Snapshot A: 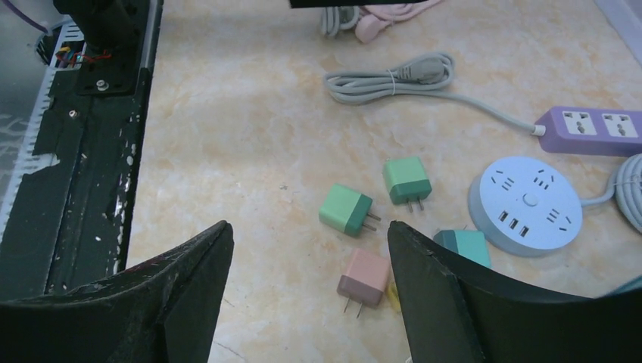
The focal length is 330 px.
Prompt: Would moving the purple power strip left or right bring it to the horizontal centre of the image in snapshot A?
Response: left

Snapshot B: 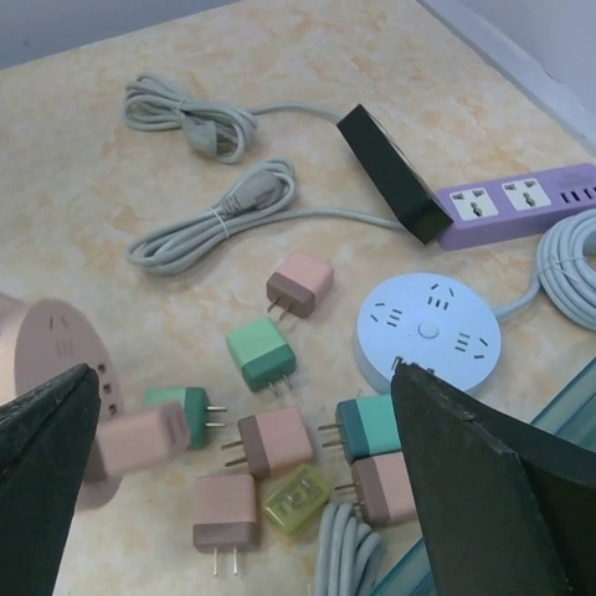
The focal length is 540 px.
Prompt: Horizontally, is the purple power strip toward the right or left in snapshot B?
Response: right

